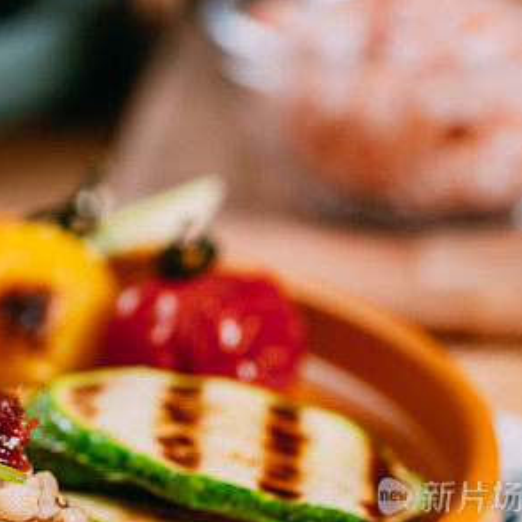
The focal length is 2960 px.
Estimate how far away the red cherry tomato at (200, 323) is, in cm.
55.6
